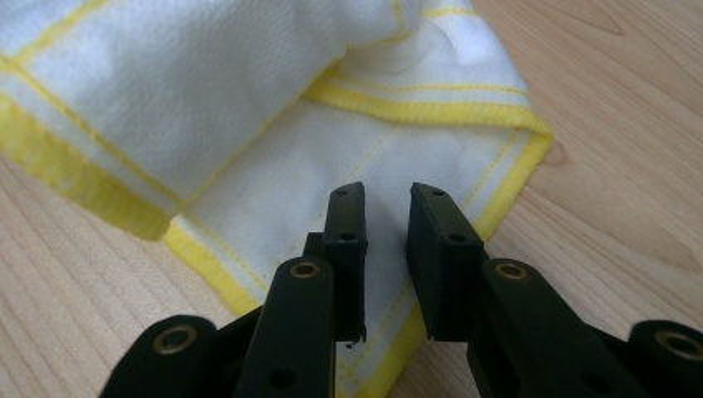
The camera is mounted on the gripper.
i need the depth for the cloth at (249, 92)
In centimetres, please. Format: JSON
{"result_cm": 10.1}
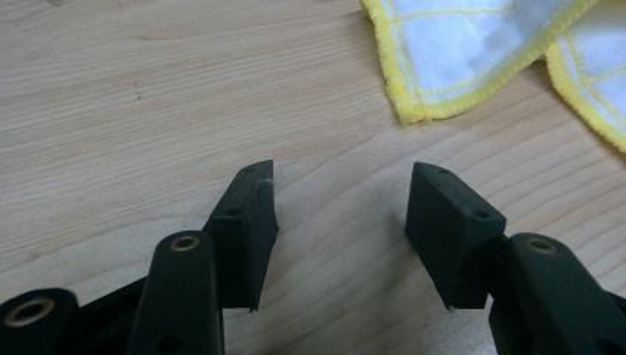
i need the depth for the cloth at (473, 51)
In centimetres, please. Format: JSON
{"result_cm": 13.6}
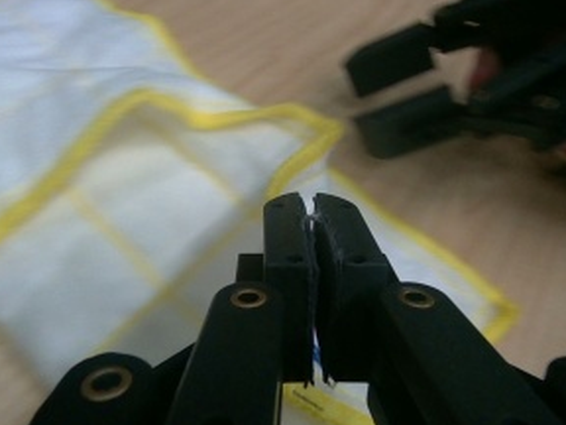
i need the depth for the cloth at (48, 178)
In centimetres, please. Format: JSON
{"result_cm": 13.8}
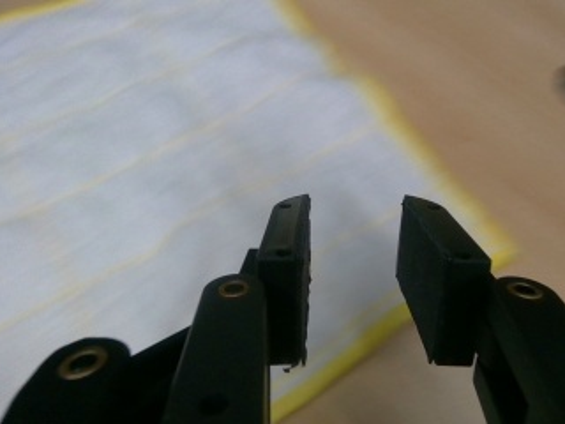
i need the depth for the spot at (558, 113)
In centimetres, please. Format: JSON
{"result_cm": 21.3}
